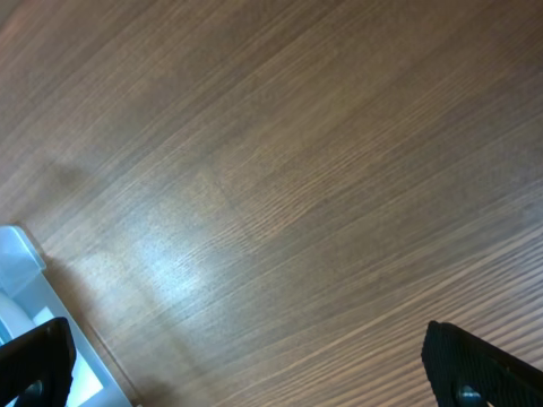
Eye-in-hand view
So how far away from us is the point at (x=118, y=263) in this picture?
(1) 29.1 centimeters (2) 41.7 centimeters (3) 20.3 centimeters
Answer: 2
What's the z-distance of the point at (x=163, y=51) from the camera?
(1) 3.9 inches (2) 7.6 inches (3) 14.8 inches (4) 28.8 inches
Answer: 3
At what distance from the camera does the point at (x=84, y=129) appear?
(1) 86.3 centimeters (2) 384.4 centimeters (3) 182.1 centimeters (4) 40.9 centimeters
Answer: 4
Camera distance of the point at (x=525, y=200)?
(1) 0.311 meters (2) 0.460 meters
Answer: 1
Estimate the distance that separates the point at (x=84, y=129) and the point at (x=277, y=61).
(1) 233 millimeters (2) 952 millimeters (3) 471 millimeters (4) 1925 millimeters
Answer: 1
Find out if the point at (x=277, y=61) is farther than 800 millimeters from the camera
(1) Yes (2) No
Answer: 2
